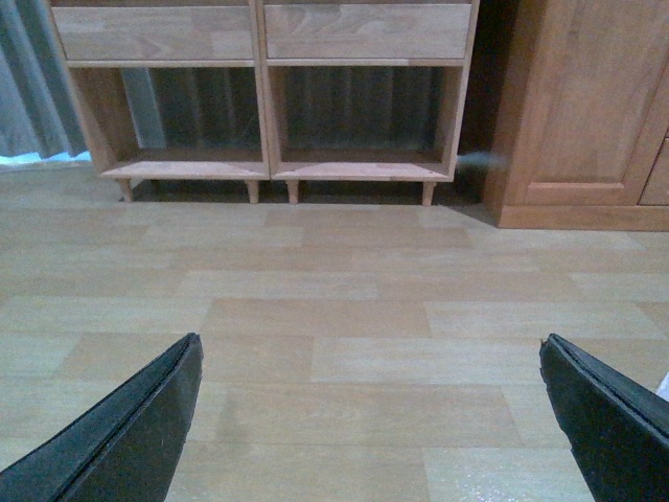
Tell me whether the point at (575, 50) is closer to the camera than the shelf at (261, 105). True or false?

True

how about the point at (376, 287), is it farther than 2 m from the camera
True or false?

False

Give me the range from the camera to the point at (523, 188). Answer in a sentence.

The estimated depth of the point at (523, 188) from the camera is 119.9 cm.

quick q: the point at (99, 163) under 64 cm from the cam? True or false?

False

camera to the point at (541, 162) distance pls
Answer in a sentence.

The distance between the lens and the point at (541, 162) is 115.4 cm.

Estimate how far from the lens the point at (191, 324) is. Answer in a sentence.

From where the picture was taken, the point at (191, 324) is about 88.6 cm away.

